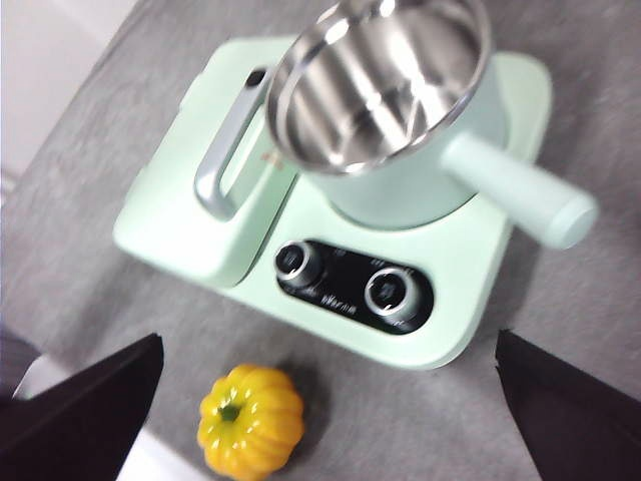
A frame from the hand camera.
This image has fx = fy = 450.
**Question:** Would the pumpkin survive a crop that discards everything to the left of the gripper?
**Answer:** no

**Question:** If a horizontal line swept up the image from its bottom edge, which would it touch first, the pumpkin or the silver handle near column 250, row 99?
**Answer:** the pumpkin

**Question:** Relative to the silver handle, is a leftward gripper move in the camera view a move away from or toward it?
**Answer:** toward

**Question:** Nudging the silver handle sideways with fingers on its right side in the camera's view: away from the gripper or toward the gripper?
**Answer:** away from the gripper

